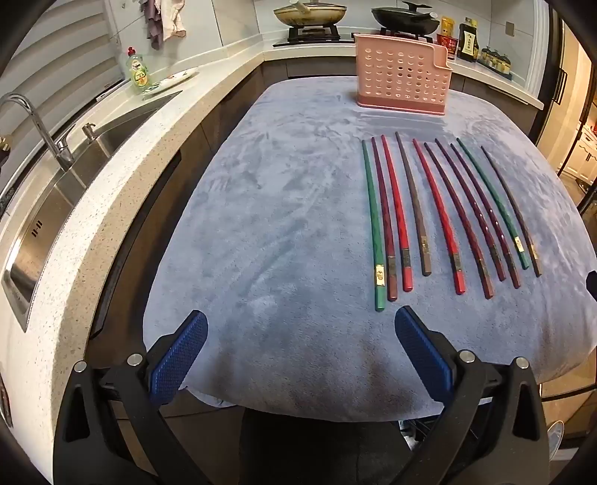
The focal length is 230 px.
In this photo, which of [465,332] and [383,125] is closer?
[465,332]

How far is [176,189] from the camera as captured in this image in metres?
0.33

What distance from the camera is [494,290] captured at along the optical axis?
156 millimetres

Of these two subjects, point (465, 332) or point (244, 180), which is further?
point (244, 180)

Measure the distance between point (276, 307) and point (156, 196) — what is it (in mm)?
223

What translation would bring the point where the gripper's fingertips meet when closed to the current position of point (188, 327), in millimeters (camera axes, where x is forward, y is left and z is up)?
(-39, 50, -4)

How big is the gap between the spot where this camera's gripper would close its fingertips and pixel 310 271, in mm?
68

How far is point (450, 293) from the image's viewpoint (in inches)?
6.50

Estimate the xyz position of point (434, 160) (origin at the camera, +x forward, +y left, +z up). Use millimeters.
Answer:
(259, -183, 111)

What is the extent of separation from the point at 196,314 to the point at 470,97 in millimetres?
757

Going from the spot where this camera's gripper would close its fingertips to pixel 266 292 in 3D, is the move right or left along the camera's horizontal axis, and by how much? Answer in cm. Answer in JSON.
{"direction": "left", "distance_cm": 2.7}

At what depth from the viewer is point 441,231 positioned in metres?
0.20

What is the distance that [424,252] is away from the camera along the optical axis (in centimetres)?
18.6

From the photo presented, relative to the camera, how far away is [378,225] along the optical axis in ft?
0.70

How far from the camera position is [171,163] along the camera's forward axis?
29.0cm

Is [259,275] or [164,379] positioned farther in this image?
[259,275]

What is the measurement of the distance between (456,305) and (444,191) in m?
0.14

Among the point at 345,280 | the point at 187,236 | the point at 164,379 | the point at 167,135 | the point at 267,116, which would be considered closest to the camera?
the point at 164,379

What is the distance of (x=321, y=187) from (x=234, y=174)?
4.76 inches

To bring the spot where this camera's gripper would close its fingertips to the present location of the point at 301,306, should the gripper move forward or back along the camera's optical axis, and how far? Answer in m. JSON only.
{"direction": "forward", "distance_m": 0.050}

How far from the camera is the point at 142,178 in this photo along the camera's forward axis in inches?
9.18

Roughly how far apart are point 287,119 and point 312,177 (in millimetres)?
170

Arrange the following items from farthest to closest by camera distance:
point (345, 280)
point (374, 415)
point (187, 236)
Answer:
point (187, 236) > point (345, 280) > point (374, 415)

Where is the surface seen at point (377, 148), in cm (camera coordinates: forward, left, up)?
(28.5, -10.8, 12.9)

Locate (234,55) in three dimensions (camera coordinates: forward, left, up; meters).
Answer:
(0.636, 0.246, 0.711)

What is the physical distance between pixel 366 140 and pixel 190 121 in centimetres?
28.7

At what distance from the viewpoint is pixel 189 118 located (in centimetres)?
31.3
